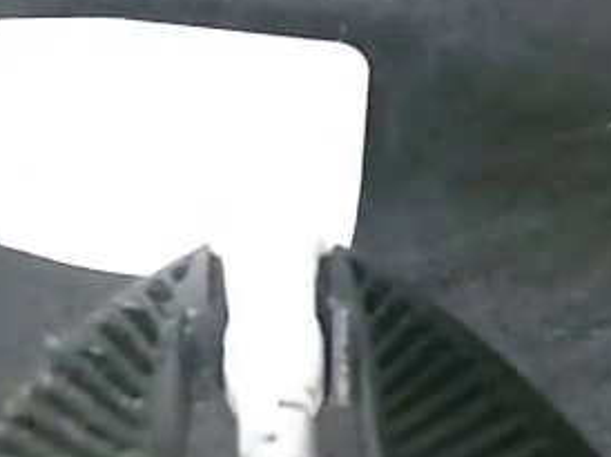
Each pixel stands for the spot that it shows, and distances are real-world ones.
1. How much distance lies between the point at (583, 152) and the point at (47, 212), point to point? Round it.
About 8 centimeters
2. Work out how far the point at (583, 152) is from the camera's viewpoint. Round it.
About 14 centimeters
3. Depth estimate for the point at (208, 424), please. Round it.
About 18 centimeters
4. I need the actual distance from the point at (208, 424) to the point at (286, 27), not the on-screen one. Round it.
About 8 centimeters
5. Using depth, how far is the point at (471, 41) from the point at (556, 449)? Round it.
About 6 centimeters
